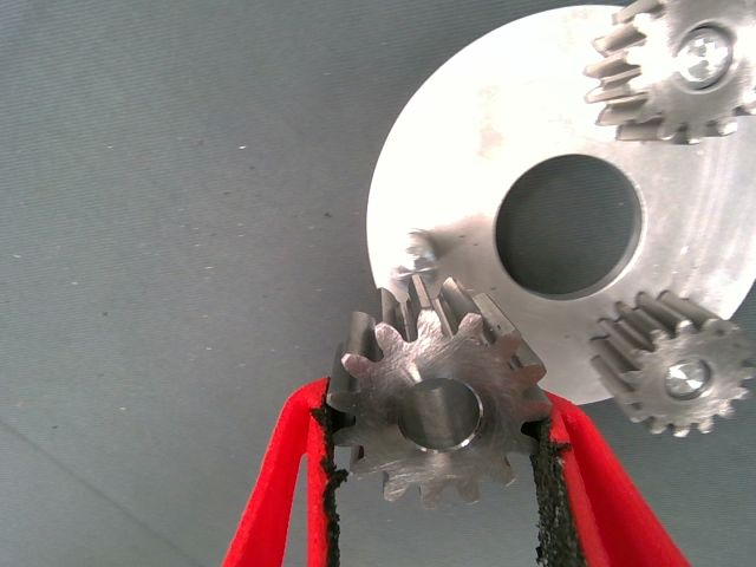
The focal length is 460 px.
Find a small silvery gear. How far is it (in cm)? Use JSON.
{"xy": [673, 363], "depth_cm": 13.8}
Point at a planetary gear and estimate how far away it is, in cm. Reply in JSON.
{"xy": [434, 389], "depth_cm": 8.5}
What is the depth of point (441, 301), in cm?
9.4
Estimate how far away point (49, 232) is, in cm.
16.8
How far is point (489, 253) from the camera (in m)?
0.155
